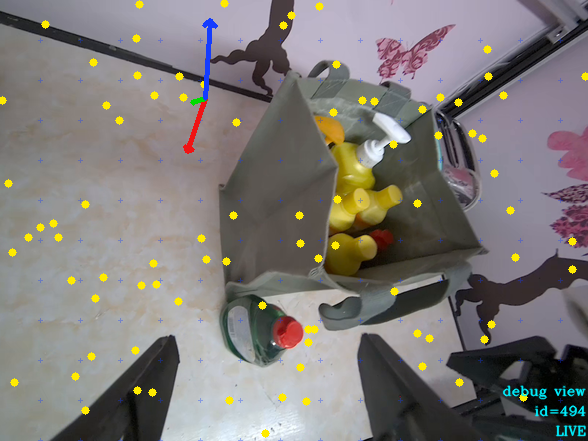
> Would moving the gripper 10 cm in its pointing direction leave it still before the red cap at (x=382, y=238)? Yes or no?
Yes.
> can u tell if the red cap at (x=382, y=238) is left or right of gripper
Right.
